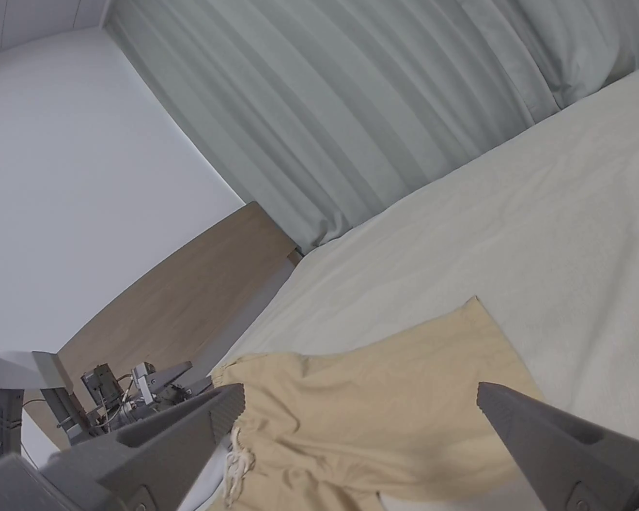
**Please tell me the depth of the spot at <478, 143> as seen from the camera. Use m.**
0.84 m.

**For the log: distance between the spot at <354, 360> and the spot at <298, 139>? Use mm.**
1120 mm.

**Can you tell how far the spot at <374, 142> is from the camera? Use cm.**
104 cm.

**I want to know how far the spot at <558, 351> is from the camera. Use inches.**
6 in.

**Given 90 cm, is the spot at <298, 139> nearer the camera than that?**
No.

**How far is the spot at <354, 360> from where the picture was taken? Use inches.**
13 in.

